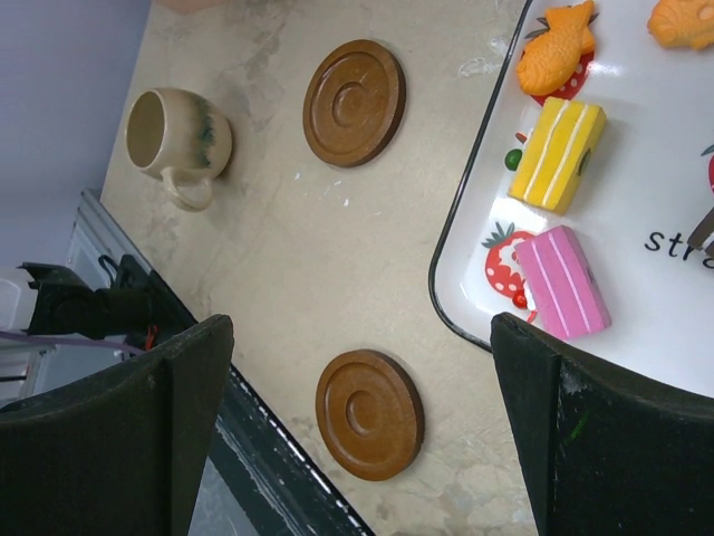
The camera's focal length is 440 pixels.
Is it false that the tan mug near (180, 140) sits left of the photo's centre?
No
Is the pixel column number of the tan mug near (180, 140) higher than that of the image's centre column?
No
